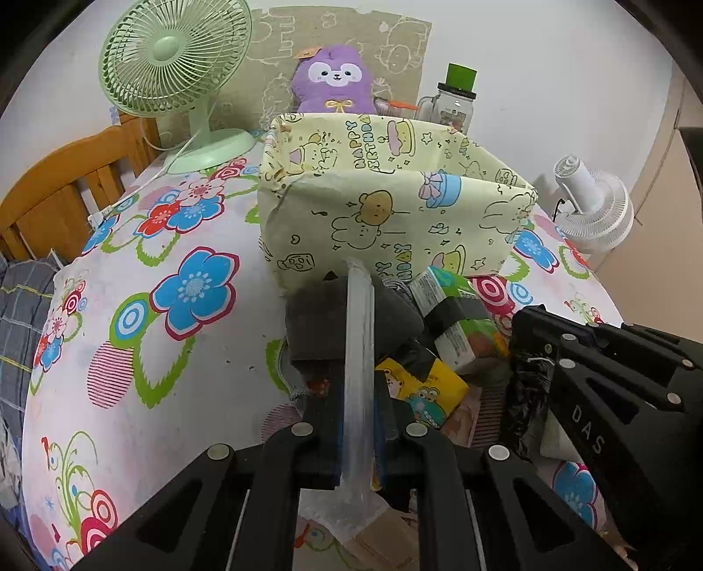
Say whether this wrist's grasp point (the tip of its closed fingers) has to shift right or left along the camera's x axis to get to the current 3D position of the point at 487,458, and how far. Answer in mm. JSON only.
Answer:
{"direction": "right", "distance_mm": 38}

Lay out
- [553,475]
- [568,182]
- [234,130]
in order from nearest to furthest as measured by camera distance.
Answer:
[553,475]
[234,130]
[568,182]

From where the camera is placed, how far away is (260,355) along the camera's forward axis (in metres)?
0.17

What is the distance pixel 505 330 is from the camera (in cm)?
20.1

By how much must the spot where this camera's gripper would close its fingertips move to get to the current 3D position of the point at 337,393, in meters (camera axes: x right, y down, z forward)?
(-0.006, -0.005, -0.039)

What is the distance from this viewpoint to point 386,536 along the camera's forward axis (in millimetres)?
103

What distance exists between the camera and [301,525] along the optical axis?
0.11 m

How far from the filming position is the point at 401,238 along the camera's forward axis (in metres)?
0.17

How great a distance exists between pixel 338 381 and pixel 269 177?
10.1cm

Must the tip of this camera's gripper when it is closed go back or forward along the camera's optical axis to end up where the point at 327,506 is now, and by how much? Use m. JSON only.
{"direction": "back", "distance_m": 0.027}

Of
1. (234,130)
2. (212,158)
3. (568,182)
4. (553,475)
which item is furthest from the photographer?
(568,182)

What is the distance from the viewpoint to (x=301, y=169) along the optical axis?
10.01 inches

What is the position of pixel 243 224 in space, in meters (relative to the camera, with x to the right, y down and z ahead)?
(-0.113, -0.085, 0.252)

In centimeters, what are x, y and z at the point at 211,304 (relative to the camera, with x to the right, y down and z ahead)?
(-11.2, -0.2, 19.1)

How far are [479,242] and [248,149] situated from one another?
398 millimetres

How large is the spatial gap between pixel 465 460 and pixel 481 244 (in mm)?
169

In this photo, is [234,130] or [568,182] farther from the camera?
[568,182]

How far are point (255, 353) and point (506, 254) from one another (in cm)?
21.7

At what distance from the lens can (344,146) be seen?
0.24 metres

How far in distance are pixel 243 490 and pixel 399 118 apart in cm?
31.5

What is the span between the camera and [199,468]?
0.05 m

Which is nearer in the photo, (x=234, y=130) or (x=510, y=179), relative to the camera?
(x=510, y=179)

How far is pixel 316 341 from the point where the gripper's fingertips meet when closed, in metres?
0.03

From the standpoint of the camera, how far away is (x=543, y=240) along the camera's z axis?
0.30 m

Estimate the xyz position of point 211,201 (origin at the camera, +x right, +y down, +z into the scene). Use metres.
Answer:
(-0.174, -0.129, 0.277)

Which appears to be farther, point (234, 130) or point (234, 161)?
point (234, 130)

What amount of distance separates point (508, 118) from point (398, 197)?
2.150 ft
